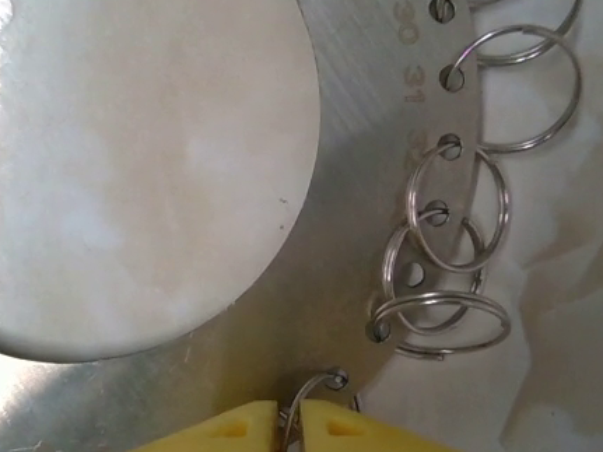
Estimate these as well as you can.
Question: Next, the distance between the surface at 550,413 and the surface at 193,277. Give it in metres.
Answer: 0.074 m

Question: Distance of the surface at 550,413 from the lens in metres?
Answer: 0.109 m

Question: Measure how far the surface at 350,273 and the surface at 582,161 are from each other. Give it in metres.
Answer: 0.048 m

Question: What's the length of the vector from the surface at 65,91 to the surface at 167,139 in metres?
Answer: 0.019 m

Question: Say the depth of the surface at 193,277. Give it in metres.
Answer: 0.100 m

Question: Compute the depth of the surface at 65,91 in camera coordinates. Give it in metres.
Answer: 0.094 m

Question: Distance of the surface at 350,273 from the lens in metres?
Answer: 0.100 m

